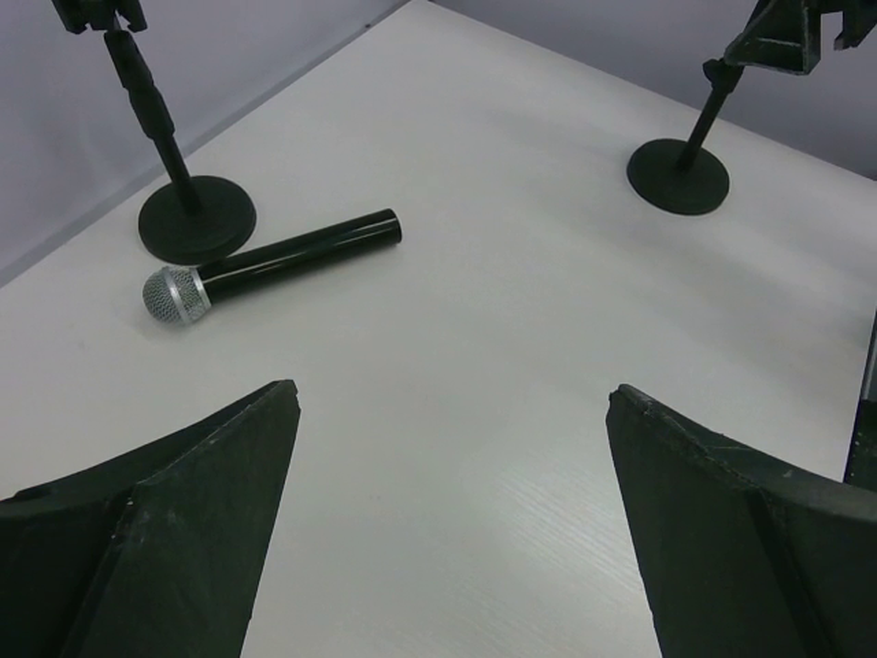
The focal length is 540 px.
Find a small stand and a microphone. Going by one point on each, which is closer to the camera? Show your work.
Small stand: at (199, 218), depth ≈ 51.6 cm
Microphone: at (178, 294), depth ≈ 43.4 cm
Compare the depths: 43.4 < 51.6
Answer: microphone
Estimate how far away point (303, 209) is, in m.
0.554
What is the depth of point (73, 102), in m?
0.489
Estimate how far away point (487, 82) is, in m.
0.700
